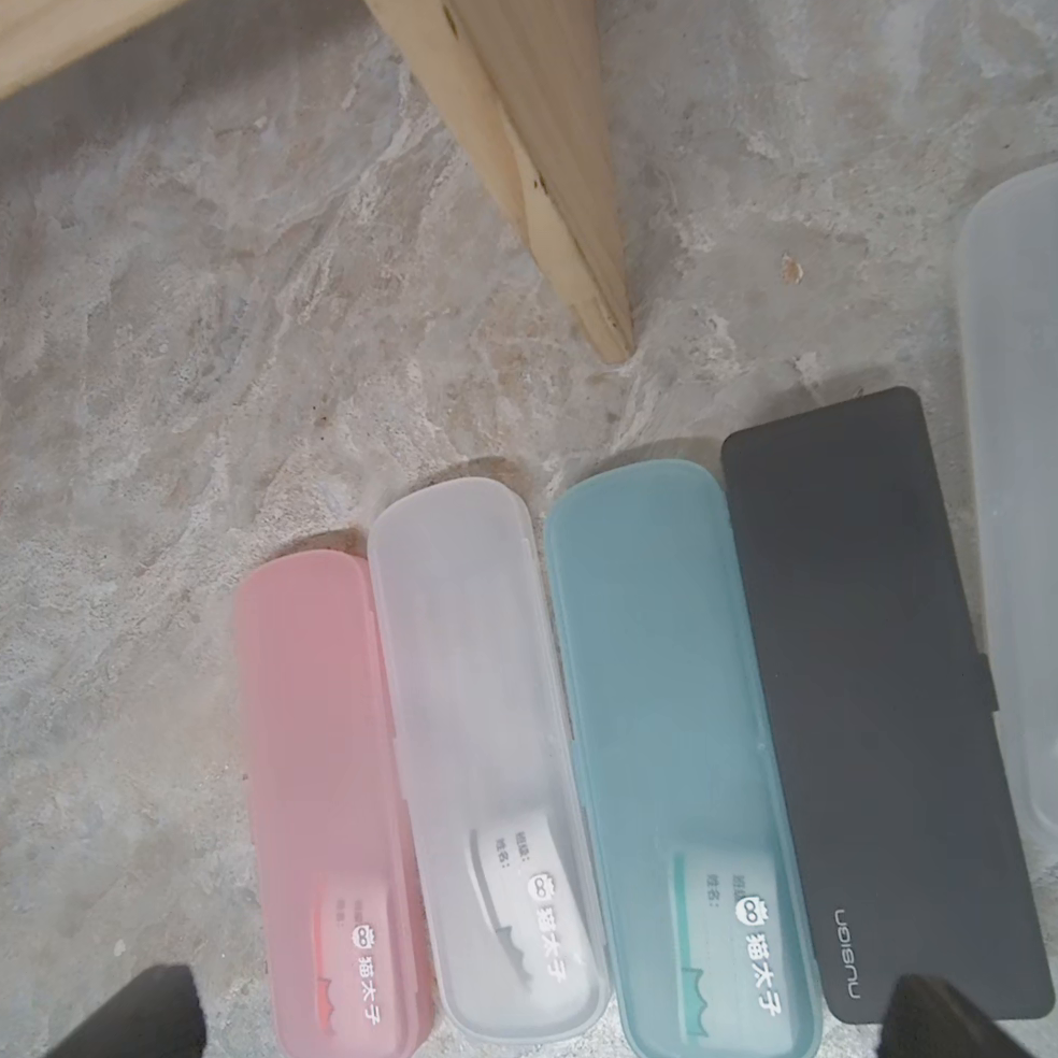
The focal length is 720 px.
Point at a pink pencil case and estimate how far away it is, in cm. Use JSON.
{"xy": [343, 912], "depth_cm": 33.6}
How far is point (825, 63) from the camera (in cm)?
28.8
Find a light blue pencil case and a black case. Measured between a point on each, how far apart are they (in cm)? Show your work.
Light blue pencil case: pixel (701, 903), depth ≈ 27.6 cm
Black case: pixel (866, 643), depth ≈ 25.4 cm
Difference across the image ≈ 10.7 cm
Depth difference = 27.6 - 25.4 = 2.2 cm
Straight-line distance = √(difference across the image² + depth difference²) = √(10.7² + 2.2²) = 10.9 cm
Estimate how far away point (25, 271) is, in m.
0.440
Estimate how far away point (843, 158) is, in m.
0.284
